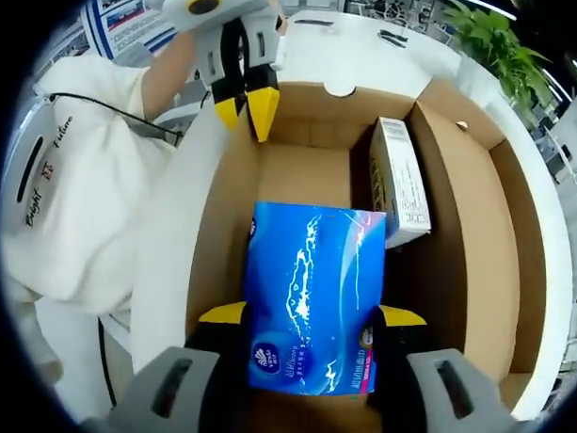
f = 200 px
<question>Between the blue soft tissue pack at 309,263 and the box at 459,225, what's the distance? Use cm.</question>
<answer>approx 10.2 centimeters</answer>
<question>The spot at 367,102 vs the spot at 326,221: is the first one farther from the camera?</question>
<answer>yes</answer>
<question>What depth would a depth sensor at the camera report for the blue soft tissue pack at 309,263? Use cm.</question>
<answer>11.6 centimeters, roughly.</answer>
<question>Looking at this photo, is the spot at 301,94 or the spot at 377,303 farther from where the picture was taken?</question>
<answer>The spot at 301,94 lies farther out.</answer>
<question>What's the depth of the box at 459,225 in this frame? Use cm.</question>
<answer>That's 9.1 centimeters.</answer>
